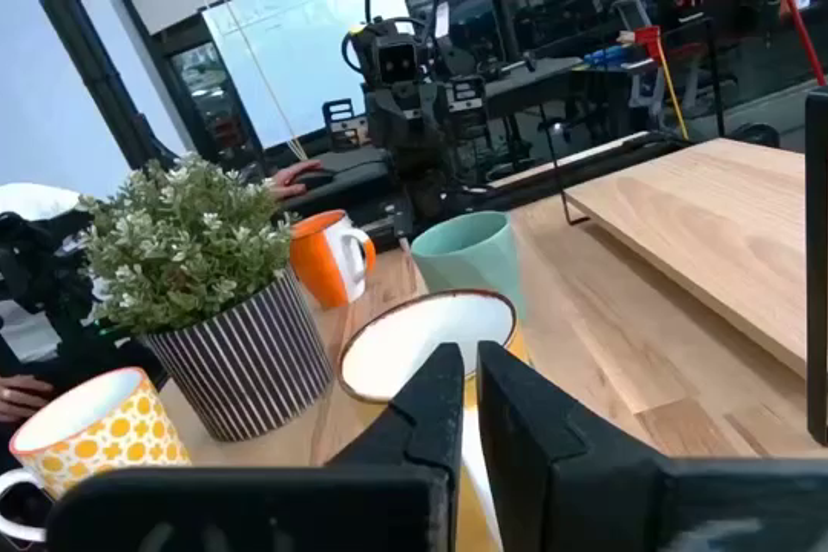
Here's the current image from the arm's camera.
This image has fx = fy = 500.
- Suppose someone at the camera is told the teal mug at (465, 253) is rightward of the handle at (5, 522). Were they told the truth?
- yes
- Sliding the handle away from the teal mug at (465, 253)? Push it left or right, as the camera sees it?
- left
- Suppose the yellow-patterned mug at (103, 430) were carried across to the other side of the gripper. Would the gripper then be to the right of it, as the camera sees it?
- no
